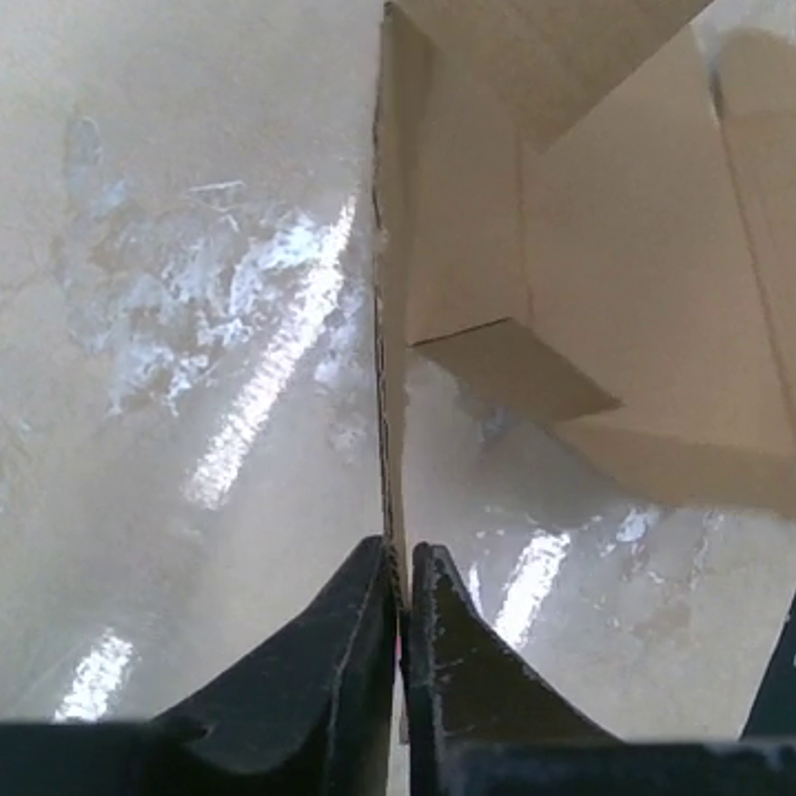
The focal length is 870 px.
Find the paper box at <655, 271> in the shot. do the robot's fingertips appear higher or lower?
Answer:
Lower
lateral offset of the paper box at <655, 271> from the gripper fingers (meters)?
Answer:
Right 0.077 meters
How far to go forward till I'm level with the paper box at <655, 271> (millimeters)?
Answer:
About 144 millimeters
